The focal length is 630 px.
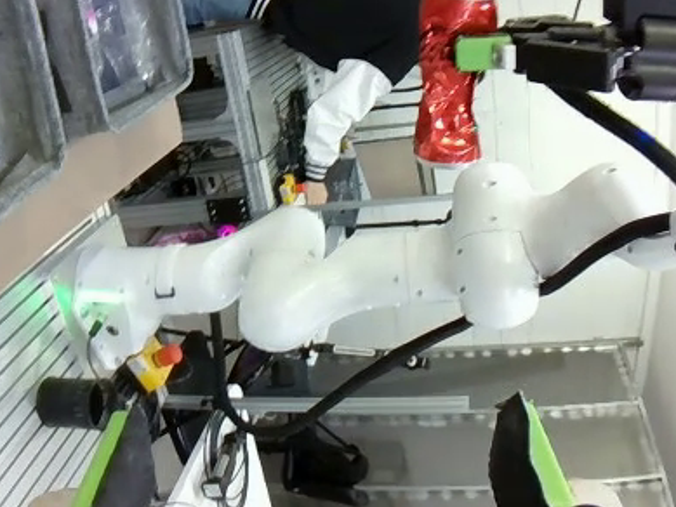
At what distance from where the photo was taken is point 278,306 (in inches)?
33.81

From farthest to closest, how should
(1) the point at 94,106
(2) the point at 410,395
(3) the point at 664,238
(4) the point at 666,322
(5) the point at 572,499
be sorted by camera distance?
1. (2) the point at 410,395
2. (4) the point at 666,322
3. (1) the point at 94,106
4. (3) the point at 664,238
5. (5) the point at 572,499

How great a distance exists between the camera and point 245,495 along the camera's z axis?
1.37m

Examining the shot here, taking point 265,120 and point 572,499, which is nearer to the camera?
point 572,499

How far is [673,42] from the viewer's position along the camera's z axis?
36.7 cm

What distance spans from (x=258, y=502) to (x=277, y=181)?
1133mm

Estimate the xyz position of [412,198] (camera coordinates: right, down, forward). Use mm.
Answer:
(351, -254, 2922)

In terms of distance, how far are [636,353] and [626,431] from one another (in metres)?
0.64

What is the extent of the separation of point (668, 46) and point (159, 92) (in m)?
0.72

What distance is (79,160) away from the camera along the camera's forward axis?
0.77 meters

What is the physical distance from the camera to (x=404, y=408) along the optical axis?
4.00 metres

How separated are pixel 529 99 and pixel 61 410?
3131 mm

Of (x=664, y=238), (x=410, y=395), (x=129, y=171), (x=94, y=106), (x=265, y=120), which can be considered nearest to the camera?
(x=664, y=238)

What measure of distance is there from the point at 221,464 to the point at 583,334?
349.8cm

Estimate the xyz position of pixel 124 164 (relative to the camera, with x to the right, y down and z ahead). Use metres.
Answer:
(-0.314, -0.133, 0.889)

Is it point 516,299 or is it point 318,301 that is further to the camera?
point 318,301

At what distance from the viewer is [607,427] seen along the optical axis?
11.645 ft

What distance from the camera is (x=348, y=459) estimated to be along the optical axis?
9.303 feet

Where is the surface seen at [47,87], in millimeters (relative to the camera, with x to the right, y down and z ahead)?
(-299, -174, 592)

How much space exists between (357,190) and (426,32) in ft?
7.81

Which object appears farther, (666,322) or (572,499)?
(666,322)

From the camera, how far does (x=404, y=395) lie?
4.16 meters

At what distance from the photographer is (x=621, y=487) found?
309.2cm
